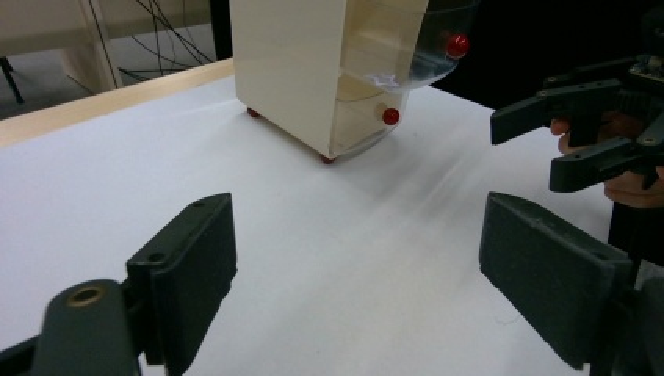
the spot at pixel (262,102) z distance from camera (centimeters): 38
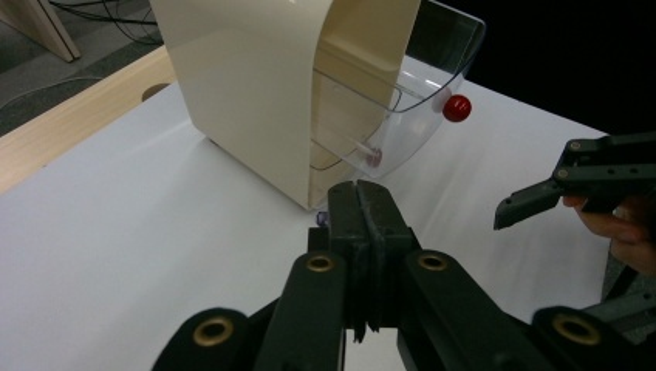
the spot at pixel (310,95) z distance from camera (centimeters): 19
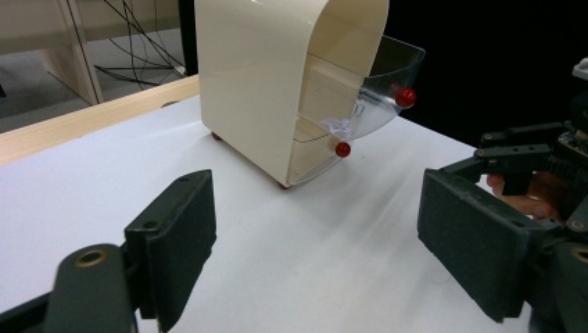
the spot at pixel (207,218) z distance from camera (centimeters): 9
